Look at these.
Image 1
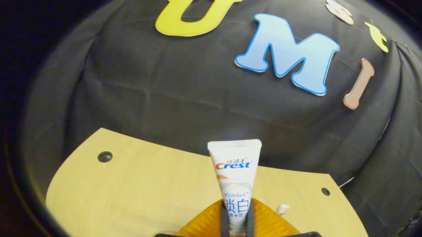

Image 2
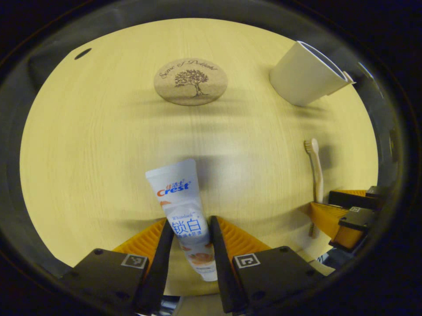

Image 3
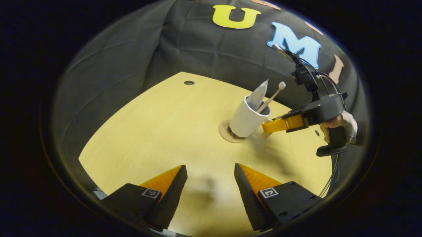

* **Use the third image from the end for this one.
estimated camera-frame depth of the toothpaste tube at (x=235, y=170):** 8.9 cm
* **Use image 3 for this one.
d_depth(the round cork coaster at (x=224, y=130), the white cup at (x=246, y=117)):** 9.1 cm
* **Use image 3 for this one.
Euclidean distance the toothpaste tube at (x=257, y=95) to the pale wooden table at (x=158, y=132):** 31.0 cm
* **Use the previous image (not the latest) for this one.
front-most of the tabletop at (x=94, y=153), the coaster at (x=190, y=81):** the tabletop
